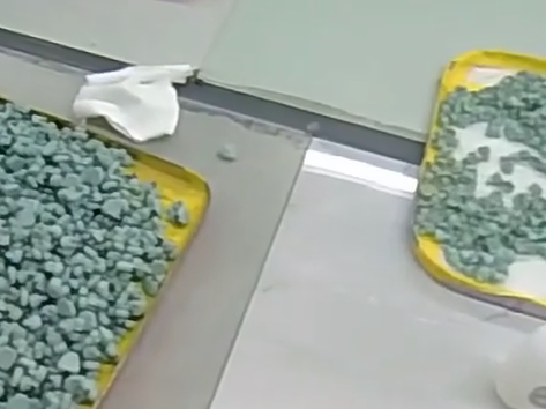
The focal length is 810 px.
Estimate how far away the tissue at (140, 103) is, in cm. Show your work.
Edges: (72, 103), (178, 103)
Real size: about 7.7 cm
Size in pixels = 178 - 72 = 106 px
Distance = focal length * real size / size in pixels = 810 * 7.7 / 106 = 58.8 cm
